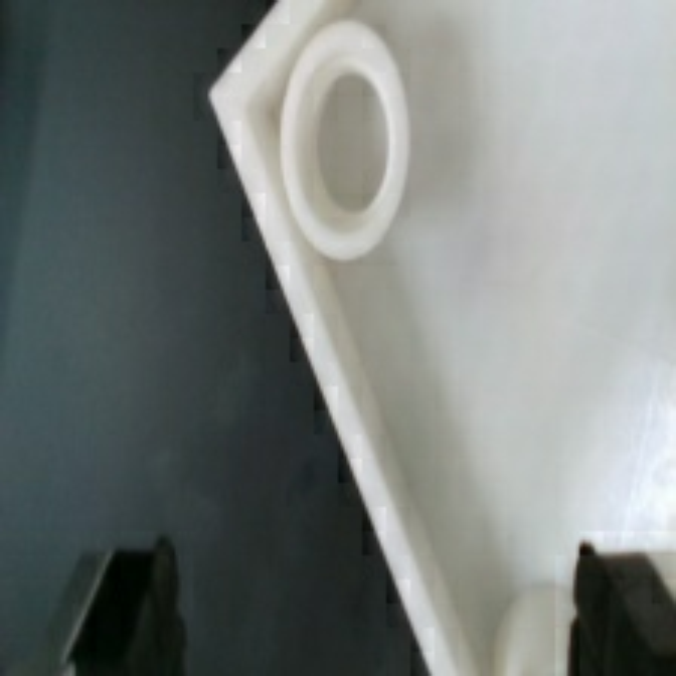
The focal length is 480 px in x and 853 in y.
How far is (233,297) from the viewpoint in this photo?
16.2 cm

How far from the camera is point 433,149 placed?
0.148 metres

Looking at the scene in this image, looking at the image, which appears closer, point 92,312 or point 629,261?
point 629,261

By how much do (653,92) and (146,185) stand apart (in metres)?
0.158

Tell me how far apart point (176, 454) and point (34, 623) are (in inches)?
2.95

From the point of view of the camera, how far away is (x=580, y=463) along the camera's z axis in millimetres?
154

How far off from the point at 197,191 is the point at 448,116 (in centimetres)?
8.2

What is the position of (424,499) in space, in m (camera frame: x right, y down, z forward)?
(0.027, 0.032, 0.161)

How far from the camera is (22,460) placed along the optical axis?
179 millimetres

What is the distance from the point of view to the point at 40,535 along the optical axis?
18.2 cm

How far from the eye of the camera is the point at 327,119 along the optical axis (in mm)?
151

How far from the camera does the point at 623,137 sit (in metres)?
0.141

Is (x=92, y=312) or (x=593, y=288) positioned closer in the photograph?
(x=593, y=288)

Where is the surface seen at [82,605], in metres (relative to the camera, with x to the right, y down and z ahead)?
(-0.040, 0.023, 0.073)

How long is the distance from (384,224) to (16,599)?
0.555ft

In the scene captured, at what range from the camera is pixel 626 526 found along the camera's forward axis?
154 millimetres

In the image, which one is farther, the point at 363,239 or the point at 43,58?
the point at 43,58

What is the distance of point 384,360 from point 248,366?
47 millimetres

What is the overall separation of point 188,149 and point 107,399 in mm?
60

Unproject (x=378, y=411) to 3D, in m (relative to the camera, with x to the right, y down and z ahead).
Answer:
(0.012, 0.015, 0.160)

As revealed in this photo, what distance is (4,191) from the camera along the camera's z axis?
0.550ft
